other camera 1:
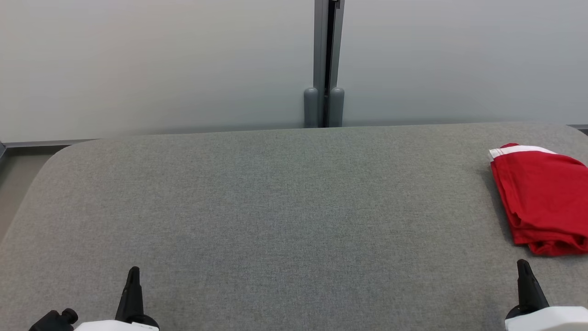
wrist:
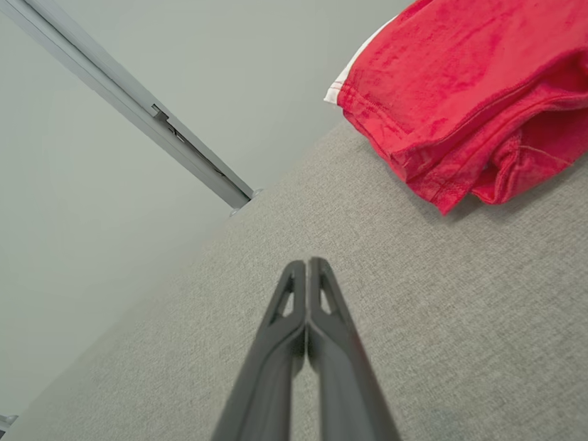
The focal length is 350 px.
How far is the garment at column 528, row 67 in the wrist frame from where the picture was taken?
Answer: 17.2 centimetres
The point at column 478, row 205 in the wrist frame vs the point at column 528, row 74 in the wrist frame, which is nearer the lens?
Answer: The point at column 528, row 74 in the wrist frame
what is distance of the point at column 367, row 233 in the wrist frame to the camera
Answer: 24.4 centimetres
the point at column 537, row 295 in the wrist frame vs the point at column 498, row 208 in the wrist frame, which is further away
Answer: The point at column 498, row 208 in the wrist frame
